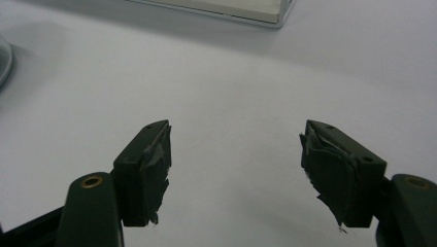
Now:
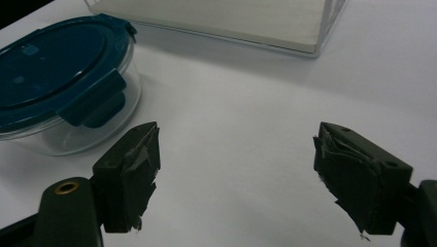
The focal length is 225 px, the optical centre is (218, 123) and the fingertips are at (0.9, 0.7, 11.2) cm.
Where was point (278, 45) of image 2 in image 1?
[240, 15]
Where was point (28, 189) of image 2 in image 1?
out of view
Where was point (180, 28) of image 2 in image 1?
out of view
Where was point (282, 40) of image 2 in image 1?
[244, 10]
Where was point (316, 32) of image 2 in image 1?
[279, 1]
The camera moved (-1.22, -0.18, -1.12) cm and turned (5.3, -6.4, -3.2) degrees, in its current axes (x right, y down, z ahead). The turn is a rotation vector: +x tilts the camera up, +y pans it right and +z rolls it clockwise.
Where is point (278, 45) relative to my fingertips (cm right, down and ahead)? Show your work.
Same point in image 1: (240, 15)
Lens distortion: small
Without the rotation = (240, 15) rotated by (-5.3, 6.4, 3.2) degrees = (270, 40)
Shift in x = 270 - 278 = -8 px, too small to triangulate
Depth by eye ≈ 24.6 cm
Right of the camera = (x - centre x) * depth / focal length = (278 - 218) * 24.6 / 225 = 6.6 cm
Down from the camera = (y - centre y) * depth / focal length = (45 - 123) * 24.6 / 225 = -8.5 cm
Offset = (right, down, depth) - fingertips = (6.6, -8.5, 24.6) - (0.9, 0.7, 11.2) = (5.7, -9.2, 13.4) cm
Between the fingers? no
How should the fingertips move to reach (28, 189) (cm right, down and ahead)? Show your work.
Same point in image 1: out of view, so can't triangulate
Depth by eye ≈ 19.6 cm
Right of the camera ≈ -16.7 cm
Down from the camera ≈ 5.9 cm
Offset = (right, down, depth) - fingertips = (-16.7, 5.9, 19.6) - (0.9, 0.7, 11.2) = (-17.6, 5.2, 8.4) cm
Between the fingers? no
